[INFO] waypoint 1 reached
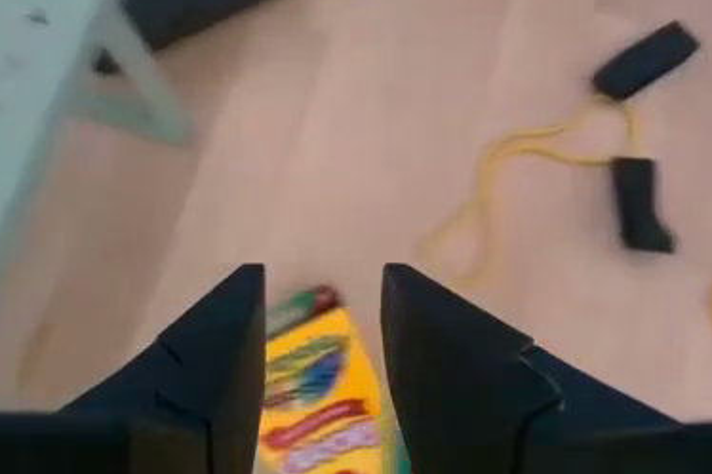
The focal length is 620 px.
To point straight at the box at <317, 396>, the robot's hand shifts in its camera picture down.
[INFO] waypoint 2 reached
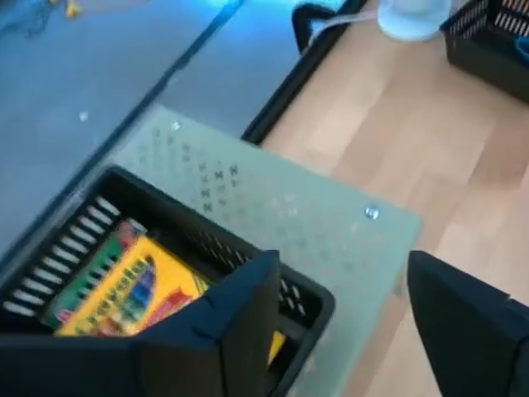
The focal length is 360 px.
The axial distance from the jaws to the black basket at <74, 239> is 8.8 centimetres.
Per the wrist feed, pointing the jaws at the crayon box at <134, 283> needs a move down.
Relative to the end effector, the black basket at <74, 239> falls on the left.
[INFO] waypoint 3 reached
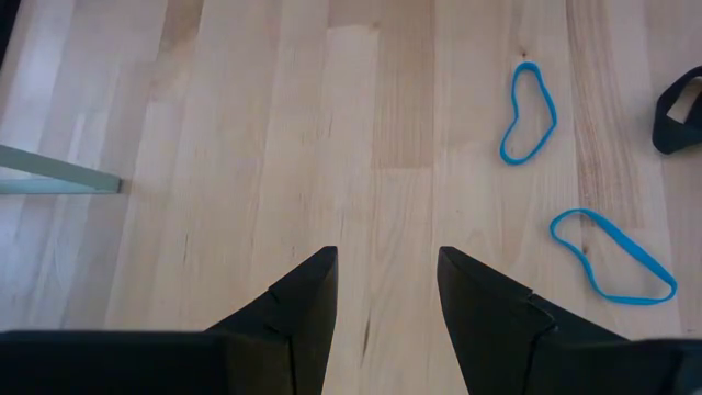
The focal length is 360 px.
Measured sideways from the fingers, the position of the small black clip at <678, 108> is 19.5 centimetres to the right.
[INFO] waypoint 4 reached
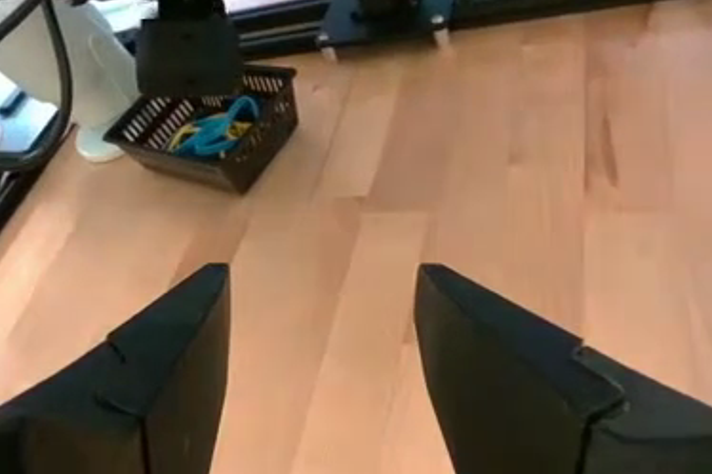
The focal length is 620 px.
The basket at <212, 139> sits 41.8 centimetres from the gripper's fingertips.
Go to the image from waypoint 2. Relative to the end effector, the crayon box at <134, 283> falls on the left.
